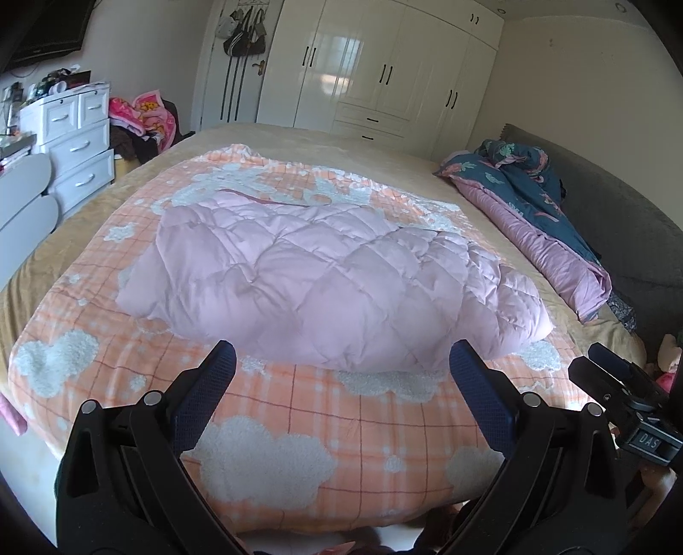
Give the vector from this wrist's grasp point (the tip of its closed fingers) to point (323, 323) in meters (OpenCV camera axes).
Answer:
(-0.016, 0.011, 0.103)

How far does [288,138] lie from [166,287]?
1.308 metres

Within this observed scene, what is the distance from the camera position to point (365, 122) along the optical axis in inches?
96.87

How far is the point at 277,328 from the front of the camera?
221mm

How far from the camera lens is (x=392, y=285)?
0.917ft

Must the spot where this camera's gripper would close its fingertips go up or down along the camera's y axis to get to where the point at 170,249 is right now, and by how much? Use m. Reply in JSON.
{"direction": "up", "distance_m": 0.056}

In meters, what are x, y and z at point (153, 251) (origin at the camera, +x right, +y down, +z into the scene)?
(-0.175, -0.020, 0.200)

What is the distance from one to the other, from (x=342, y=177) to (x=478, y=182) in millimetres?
721

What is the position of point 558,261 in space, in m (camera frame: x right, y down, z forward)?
(0.739, -0.038, 0.666)

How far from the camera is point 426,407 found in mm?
274

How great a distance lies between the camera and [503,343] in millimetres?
291

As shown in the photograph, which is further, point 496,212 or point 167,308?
point 496,212

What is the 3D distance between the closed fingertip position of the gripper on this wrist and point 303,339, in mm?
106

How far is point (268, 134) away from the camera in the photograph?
1.263 m

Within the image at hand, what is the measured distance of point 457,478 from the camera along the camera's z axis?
0.688 ft

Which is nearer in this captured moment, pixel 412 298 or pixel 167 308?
pixel 167 308

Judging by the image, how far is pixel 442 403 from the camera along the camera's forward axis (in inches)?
11.06

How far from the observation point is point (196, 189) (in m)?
0.552

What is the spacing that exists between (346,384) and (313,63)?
2806mm

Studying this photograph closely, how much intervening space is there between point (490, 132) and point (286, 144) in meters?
2.386

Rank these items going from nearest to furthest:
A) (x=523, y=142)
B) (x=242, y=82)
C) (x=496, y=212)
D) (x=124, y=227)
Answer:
(x=124, y=227) < (x=496, y=212) < (x=523, y=142) < (x=242, y=82)

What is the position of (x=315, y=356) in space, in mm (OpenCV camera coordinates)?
(-24, 80, 239)

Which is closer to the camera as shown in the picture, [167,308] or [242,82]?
[167,308]

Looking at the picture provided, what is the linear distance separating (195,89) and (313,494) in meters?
3.767

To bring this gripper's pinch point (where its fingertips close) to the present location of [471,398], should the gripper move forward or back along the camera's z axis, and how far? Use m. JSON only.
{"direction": "back", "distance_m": 0.046}

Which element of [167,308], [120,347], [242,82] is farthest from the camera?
[242,82]

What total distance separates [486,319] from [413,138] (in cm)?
285.6
